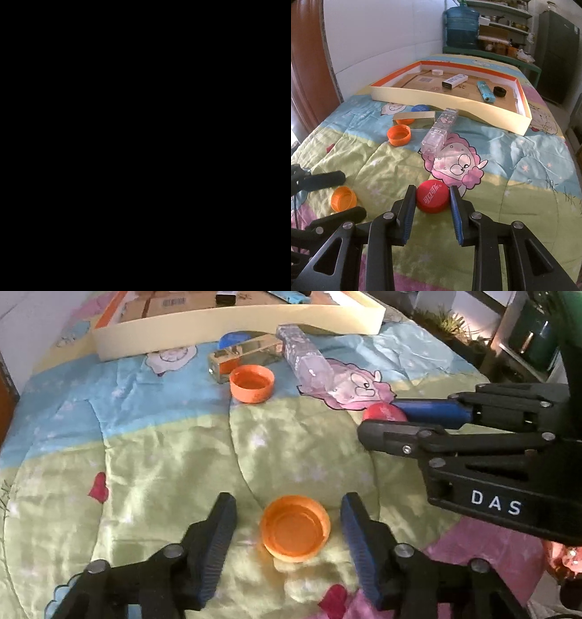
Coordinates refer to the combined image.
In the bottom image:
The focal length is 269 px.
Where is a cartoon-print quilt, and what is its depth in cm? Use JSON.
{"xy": [153, 457], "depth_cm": 13.8}
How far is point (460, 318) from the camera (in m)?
1.249
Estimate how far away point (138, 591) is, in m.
0.061
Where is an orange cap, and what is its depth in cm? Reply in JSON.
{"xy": [295, 528], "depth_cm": 11.7}
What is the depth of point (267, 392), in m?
0.177
